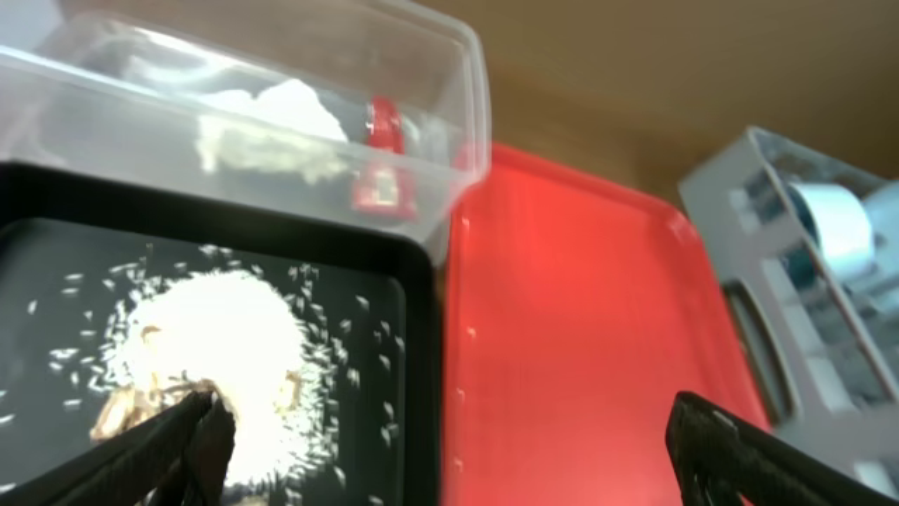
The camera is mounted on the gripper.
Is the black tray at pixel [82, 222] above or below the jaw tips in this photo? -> above
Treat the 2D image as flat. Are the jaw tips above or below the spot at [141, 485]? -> above
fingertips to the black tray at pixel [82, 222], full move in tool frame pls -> left 9.1 inches / down 1.4 inches / forward 7.6 inches
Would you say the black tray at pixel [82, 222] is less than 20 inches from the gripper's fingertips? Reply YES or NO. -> YES
